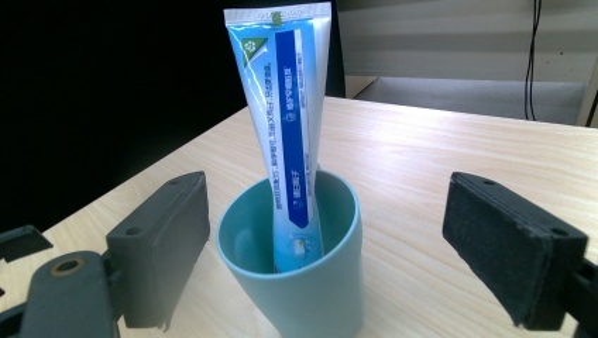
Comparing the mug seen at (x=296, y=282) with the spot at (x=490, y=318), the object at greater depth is the spot at (x=490, y=318).
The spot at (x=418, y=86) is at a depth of 1766 mm.
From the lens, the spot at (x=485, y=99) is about 1475 mm away.
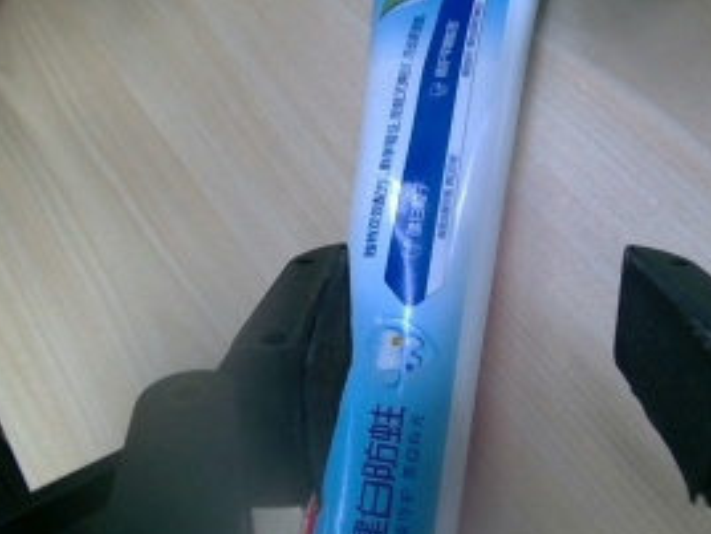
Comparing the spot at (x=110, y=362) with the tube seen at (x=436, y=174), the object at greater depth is the spot at (x=110, y=362).
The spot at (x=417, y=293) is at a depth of 140 mm.
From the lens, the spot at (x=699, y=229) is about 143 mm away.
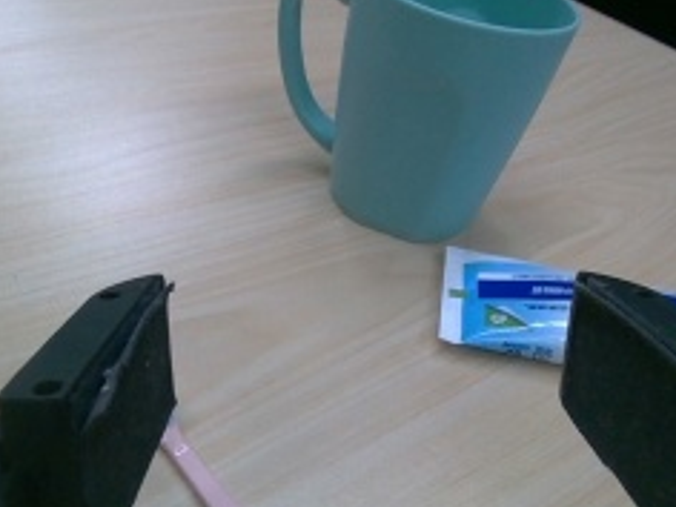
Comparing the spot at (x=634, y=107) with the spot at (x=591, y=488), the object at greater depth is the spot at (x=634, y=107).
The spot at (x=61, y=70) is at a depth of 335 mm.
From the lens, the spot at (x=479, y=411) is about 216 mm away.
